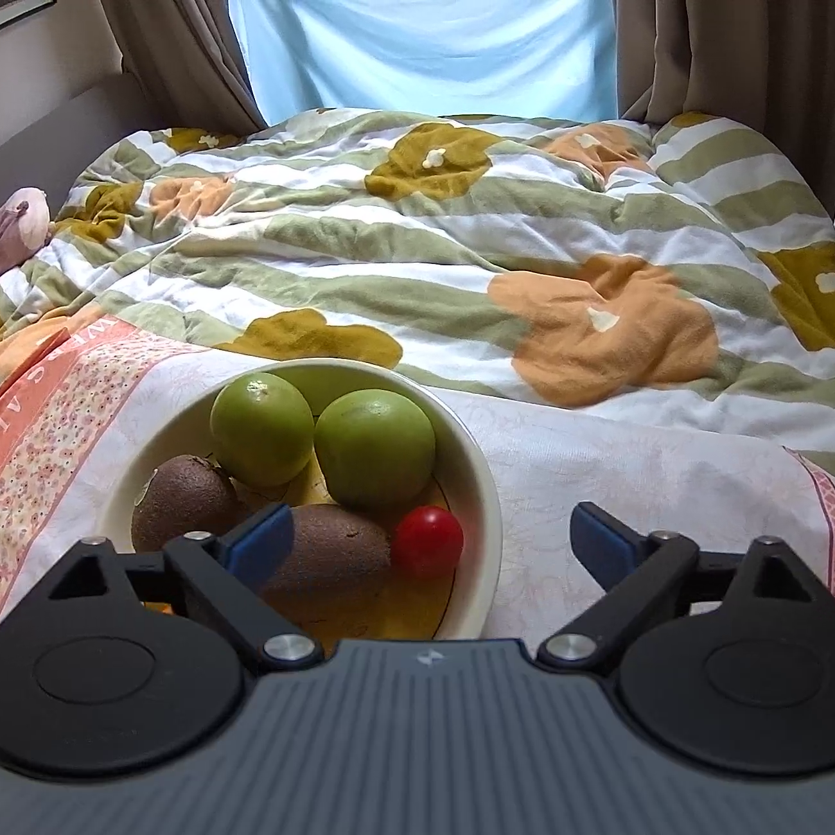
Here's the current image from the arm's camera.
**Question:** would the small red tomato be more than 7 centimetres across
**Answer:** no

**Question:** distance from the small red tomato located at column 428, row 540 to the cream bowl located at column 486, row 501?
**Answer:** ~2.7 centimetres

